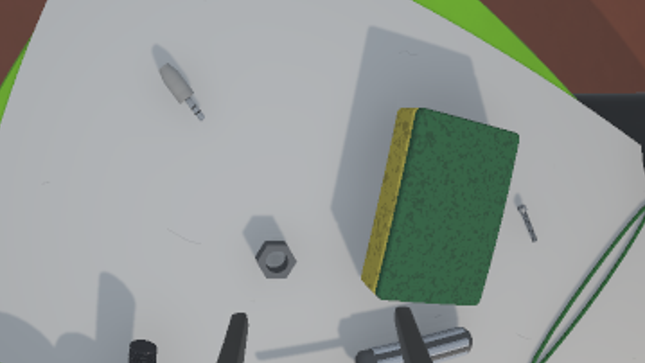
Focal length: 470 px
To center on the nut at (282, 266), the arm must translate left.
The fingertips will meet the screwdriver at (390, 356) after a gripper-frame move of 44 mm to the right, 97 mm down and 77 mm forward.
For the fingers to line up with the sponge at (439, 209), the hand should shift 66 mm to the right.
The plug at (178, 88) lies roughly 137 mm from the fingertips.
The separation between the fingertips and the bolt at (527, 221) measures 196 mm.
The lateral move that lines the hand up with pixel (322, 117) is 4 mm to the right.
